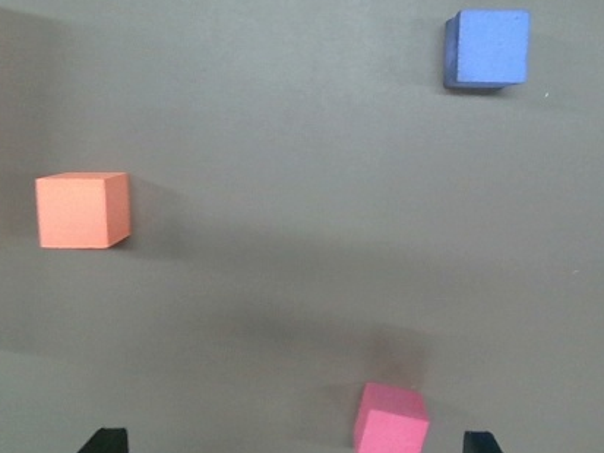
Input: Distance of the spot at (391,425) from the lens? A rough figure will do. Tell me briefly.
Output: From the lens, the spot at (391,425) is about 53 cm away.
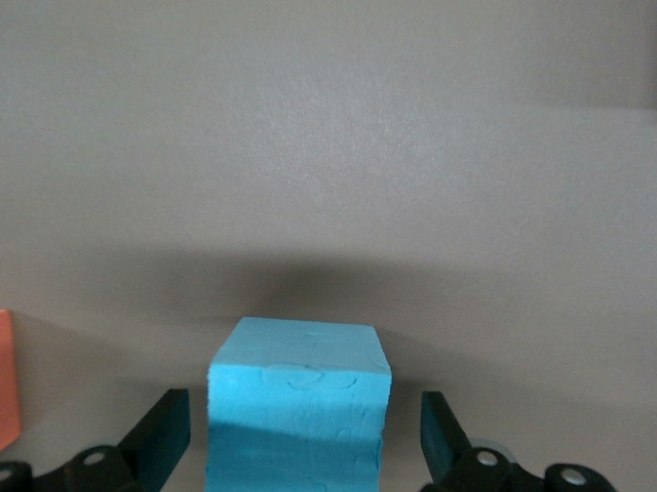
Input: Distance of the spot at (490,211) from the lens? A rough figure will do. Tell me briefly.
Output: From the lens, the spot at (490,211) is about 18 cm away.
